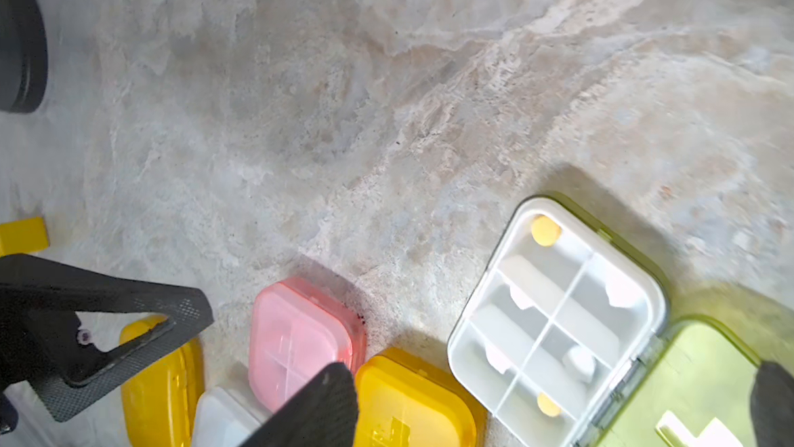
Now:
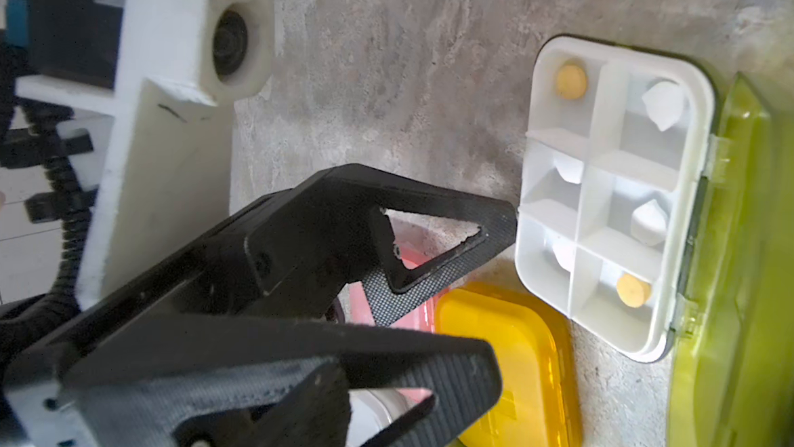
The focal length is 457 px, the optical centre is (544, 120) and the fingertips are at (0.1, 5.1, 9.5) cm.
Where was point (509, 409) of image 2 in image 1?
out of view
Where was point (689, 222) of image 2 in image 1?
[621, 379]
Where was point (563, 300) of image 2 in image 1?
[493, 398]
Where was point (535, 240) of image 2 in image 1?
[471, 337]
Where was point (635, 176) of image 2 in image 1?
[580, 327]
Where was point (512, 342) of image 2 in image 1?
[438, 424]
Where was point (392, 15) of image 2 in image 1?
[358, 75]
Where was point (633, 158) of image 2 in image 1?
[582, 311]
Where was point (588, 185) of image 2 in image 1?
[536, 315]
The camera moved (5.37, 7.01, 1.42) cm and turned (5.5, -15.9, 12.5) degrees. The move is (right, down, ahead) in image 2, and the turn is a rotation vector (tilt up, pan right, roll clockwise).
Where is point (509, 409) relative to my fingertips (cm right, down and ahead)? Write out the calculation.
Match in image 1: out of view, so can't triangulate
Estimated depth ≈ 19.6 cm
Right of the camera ≈ -1.4 cm
Down from the camera ≈ 11.5 cm
From the fingertips = (right, down, depth) − fingertips = (-1.4, 11.5, 19.6) − (0.1, 5.1, 9.5) = (-1.5, 6.4, 10.1) cm
If I closed now, would that point be between the fingertips? no
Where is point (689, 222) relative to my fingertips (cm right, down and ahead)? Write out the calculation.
Match in image 1: (621, 379)
Lens distortion: small, but non-square pixels can throw off triangulation
Estimated depth ≈ 14.7 cm
Right of the camera ≈ 4.7 cm
Down from the camera ≈ 3.0 cm
From the fingertips = (right, down, depth) − fingertips = (4.7, 3.0, 14.7) − (0.1, 5.1, 9.5) = (4.6, -2.1, 5.2) cm
If I closed now, would that point be between the fingertips? no
